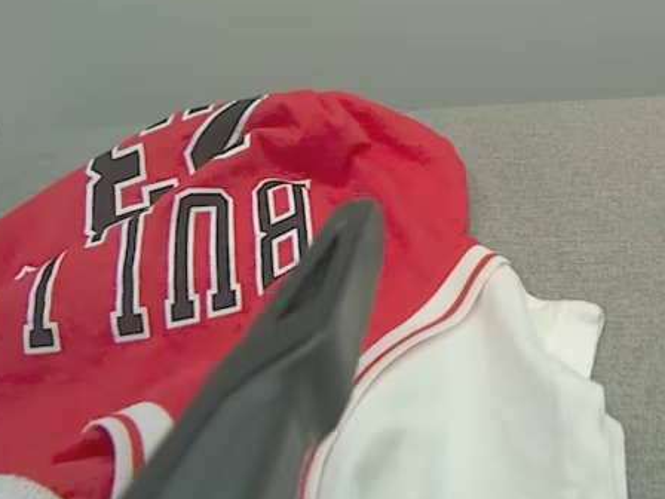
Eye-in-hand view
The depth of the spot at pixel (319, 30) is 69.5 cm.
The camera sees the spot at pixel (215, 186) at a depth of 33.9 cm.
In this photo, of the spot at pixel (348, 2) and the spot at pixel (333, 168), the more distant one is the spot at pixel (348, 2).
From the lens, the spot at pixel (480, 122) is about 42.6 cm away.
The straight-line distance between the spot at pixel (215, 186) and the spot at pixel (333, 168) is 5.4 cm.
